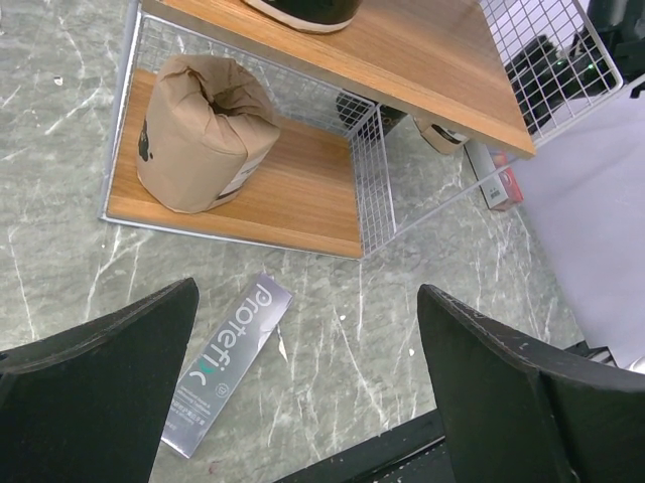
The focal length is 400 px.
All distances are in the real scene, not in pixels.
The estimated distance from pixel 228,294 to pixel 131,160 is 7in.
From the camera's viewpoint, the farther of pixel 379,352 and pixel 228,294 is pixel 379,352.
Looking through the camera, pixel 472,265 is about 25in away.
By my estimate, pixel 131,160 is 16in from the camera.
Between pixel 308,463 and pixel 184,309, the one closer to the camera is pixel 184,309.
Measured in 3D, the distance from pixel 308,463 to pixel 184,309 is 12in.
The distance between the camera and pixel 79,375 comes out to 3in.
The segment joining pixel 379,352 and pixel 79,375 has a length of 17in.
